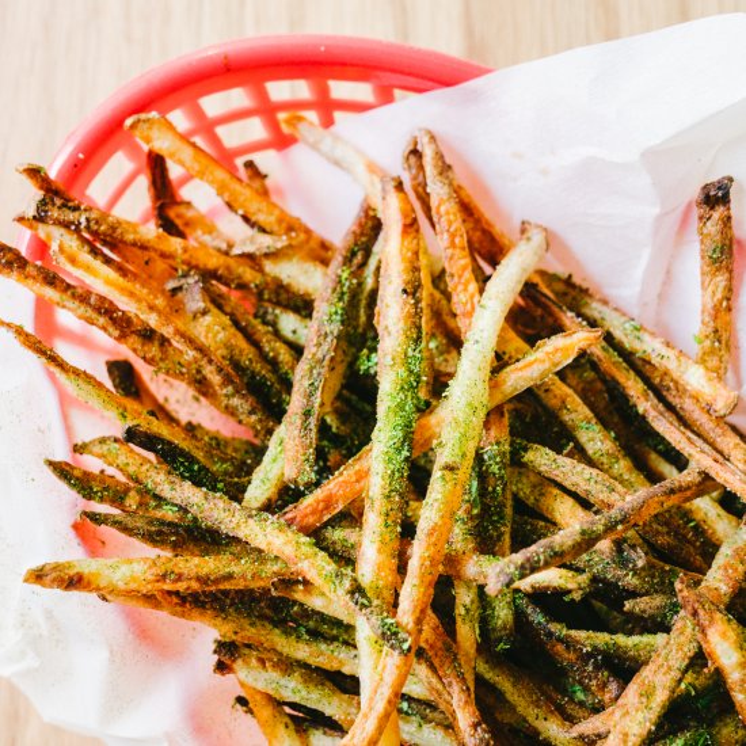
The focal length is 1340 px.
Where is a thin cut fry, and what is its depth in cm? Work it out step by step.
Location: (250, 533)
Endpoints: (92, 441), (407, 634)
Apparent size = √((407 − 92)² + (634 − 441)²) = 369 px
Actual size ≈ 7.9 cm
Depth = focal length × actual size ÷ apparent size = 1340 × 7.9 ÷ 369 = 28.7 cm
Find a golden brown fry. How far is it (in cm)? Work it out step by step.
Location: (389, 419)
Endpoints: (381, 741), (402, 187)
Apparent size = √((402 − 381)² + (741 − 187)²) = 554 px
Actual size ≈ 12.1 cm
Depth = focal length × actual size ÷ apparent size = 1340 × 12.1 ÷ 554 = 29.3 cm
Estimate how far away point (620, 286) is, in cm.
35.9
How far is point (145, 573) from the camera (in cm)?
28.4
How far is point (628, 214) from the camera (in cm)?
34.7
